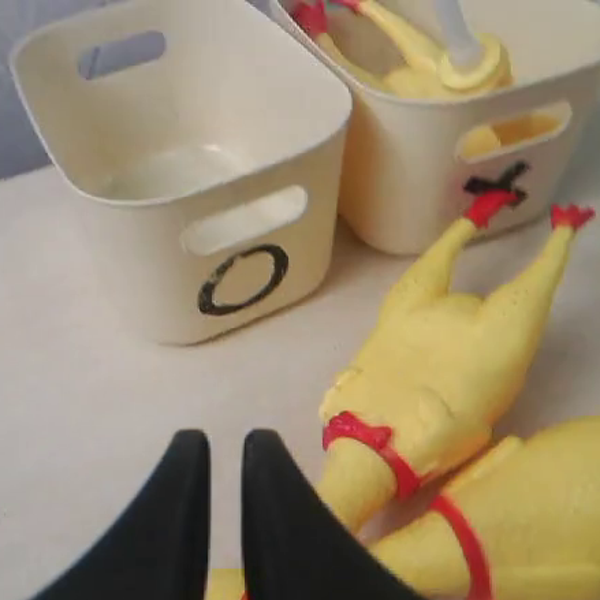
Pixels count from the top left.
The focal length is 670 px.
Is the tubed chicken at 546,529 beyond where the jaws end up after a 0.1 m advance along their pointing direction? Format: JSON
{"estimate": true}

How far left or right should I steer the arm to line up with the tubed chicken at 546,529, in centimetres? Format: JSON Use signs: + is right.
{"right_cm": 14.0}

